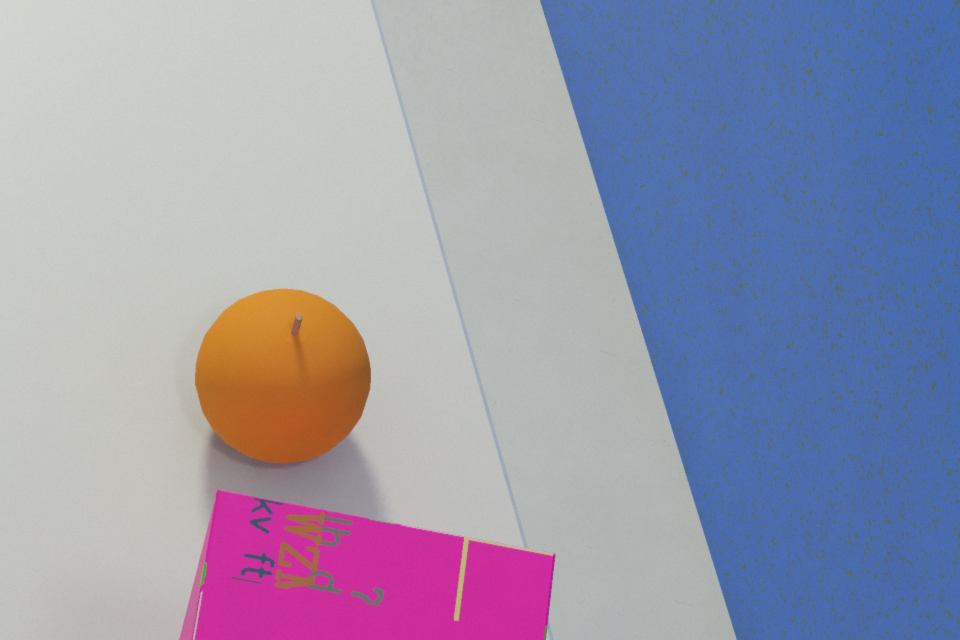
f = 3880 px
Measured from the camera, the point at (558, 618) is 2.04 meters away.
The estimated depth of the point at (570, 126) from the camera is 2.21 meters.
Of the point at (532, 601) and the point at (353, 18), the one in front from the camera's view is the point at (532, 601).
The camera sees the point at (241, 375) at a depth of 1.30 meters.
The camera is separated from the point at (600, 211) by 2.19 meters.
